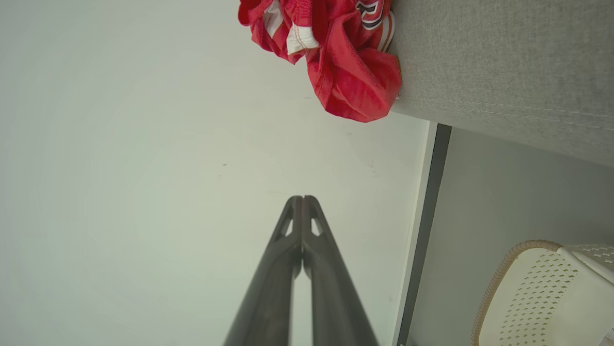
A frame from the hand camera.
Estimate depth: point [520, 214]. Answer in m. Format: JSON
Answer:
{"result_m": 0.502}
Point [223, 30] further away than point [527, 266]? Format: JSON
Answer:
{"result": true}
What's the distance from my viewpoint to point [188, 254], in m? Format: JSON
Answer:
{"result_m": 0.727}
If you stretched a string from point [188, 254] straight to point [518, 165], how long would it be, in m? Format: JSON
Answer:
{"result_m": 0.855}
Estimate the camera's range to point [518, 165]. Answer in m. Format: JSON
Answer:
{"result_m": 0.505}
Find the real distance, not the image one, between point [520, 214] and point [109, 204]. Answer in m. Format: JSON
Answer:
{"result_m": 0.971}
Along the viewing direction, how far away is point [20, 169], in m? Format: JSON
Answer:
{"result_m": 0.594}
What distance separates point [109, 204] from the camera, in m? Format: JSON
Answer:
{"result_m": 0.652}
